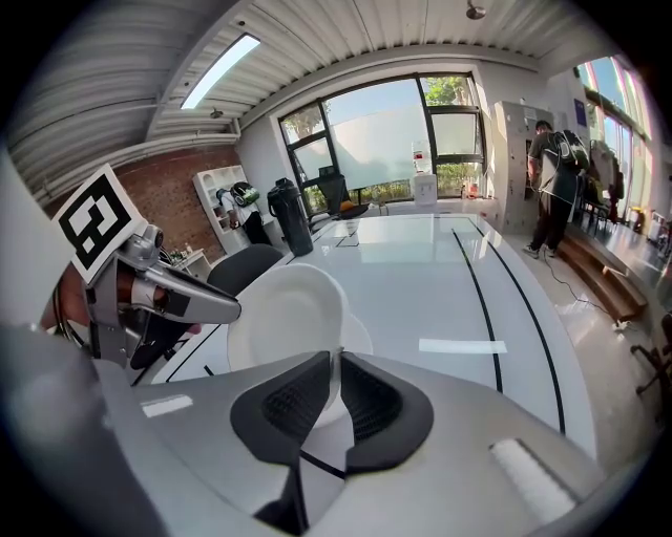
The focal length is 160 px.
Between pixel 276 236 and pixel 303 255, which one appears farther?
pixel 276 236

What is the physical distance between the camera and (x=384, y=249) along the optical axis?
1.205 ft

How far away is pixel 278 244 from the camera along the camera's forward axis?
11.013ft

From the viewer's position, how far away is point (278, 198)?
0.35 metres

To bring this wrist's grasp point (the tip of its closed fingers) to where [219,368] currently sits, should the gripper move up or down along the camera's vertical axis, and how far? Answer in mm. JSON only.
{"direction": "down", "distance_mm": 99}

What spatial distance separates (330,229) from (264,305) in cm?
49.6

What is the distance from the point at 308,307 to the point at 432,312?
160 millimetres

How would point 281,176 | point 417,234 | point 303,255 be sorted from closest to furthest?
point 417,234, point 303,255, point 281,176

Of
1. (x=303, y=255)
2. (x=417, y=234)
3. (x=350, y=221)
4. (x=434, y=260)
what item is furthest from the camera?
(x=350, y=221)

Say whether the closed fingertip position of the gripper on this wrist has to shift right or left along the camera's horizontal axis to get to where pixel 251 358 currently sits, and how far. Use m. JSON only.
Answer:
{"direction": "left", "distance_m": 0.087}

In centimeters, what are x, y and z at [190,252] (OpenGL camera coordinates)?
(-218.6, 31.2, -187.5)

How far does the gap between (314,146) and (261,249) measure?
2853 millimetres

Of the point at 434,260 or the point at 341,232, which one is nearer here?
the point at 434,260

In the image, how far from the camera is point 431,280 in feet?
0.78

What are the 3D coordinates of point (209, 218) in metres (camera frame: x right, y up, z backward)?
(-2.268, 0.974, -2.312)

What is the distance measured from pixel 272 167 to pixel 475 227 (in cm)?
344.0

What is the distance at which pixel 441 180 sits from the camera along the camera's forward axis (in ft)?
7.22

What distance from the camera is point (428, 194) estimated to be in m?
1.87

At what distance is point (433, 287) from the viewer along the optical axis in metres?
0.22

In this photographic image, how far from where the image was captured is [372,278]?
284mm

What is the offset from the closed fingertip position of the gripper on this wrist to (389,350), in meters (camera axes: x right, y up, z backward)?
(0.067, -0.035, -0.058)

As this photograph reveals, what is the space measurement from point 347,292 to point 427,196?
91.34 inches

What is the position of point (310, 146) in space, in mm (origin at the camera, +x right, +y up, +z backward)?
(-496, 2426, -2537)

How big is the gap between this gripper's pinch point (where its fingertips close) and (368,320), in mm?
115

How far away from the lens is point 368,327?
199 mm

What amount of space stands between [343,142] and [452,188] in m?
2.05

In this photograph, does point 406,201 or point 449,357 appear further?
point 406,201
